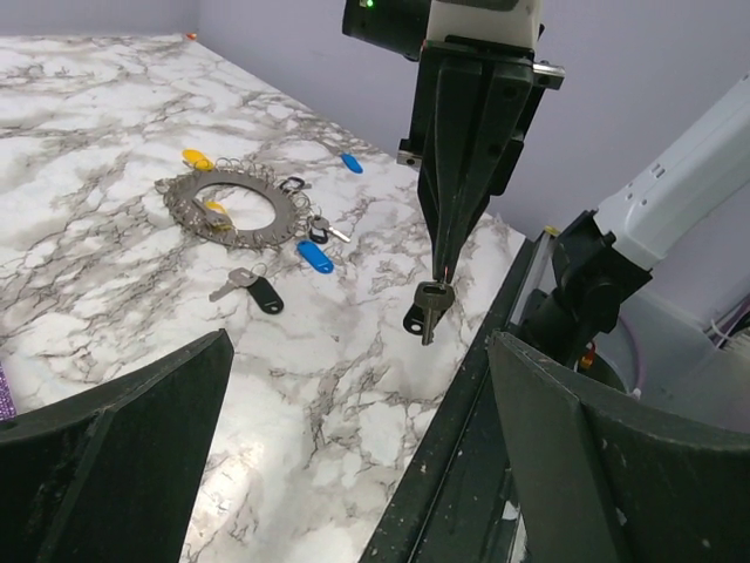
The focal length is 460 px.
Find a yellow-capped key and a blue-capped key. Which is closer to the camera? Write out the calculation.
Yellow-capped key: at (193, 157), depth ~ 53.7 cm
Blue-capped key: at (308, 249), depth ~ 48.4 cm
Comparison: 48.4 < 53.7
Closer to the camera: blue-capped key
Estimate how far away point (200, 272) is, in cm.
40.9
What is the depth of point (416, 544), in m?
0.304
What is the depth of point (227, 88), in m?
0.723
